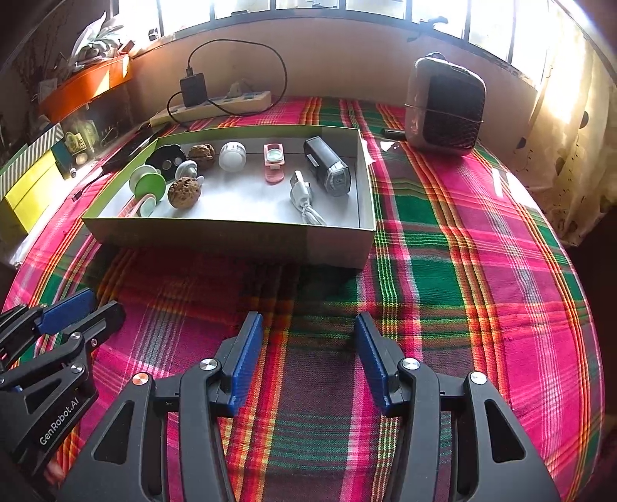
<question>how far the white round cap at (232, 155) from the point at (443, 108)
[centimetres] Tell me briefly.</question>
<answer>Estimated: 25.2 centimetres.</answer>
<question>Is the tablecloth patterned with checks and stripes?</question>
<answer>Yes, it has a colourful plaid pattern.</answer>
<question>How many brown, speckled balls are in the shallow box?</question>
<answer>Two</answer>
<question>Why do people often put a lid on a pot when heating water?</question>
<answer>A lid keeps the heat in, so the water boils faster.</answer>
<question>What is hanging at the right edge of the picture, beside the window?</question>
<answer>It is a pale, cream-coloured curtain with dark spots on it.</answer>
